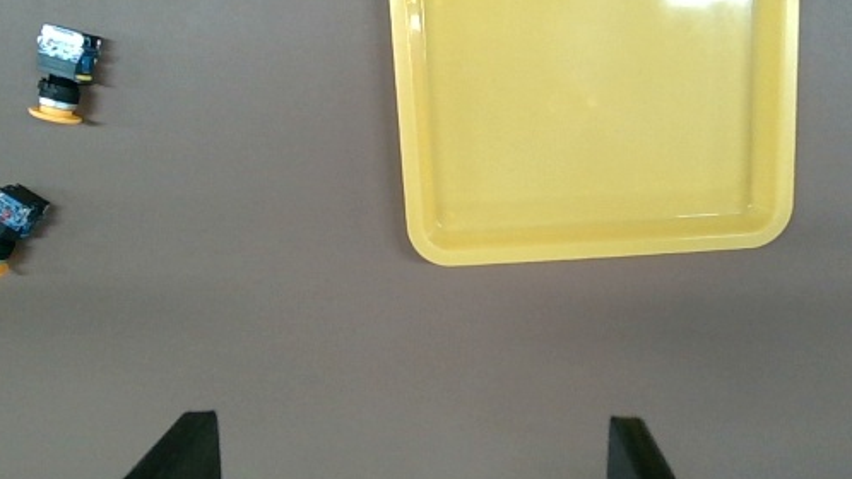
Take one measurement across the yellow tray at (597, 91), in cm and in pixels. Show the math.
True size ≈ 33.7 cm
Opposite edges: (396, 110), (796, 86)
Apparent size = sqrt((796 - 396)^2 + (110 - 86)^2) = 401 px
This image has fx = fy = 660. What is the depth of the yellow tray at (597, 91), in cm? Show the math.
Depth = focal length * true size / apparent size = 660 * 33.7 / 401 = 55.5 cm
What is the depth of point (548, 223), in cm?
59.5
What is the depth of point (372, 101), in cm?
57.6
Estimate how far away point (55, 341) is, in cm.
61.3
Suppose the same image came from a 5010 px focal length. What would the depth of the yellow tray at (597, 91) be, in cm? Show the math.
Depth = focal length * true size / apparent size = 5010 * 33.7 / 401 = 421.0 cm
